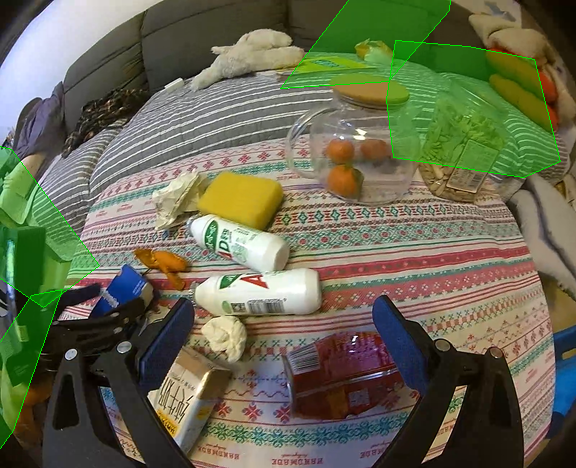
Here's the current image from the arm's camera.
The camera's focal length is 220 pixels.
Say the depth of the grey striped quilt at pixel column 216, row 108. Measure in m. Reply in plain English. That's 0.332 meters.
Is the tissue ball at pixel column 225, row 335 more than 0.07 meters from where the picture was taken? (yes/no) yes
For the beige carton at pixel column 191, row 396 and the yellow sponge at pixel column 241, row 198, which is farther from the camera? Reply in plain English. The yellow sponge is further away.
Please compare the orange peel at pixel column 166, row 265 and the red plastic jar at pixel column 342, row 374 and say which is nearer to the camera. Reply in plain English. The red plastic jar is nearer the lens.
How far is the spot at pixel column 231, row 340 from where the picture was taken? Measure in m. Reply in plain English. 0.167 meters.
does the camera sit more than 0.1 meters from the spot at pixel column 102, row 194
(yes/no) yes
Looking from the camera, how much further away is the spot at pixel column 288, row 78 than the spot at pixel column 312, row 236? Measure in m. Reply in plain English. I'd say 0.109 meters.
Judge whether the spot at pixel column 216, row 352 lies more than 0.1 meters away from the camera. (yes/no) yes
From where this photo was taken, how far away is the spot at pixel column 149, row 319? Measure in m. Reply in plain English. 0.201 meters from the camera.
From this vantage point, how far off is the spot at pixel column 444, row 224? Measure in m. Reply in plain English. About 0.216 meters from the camera.
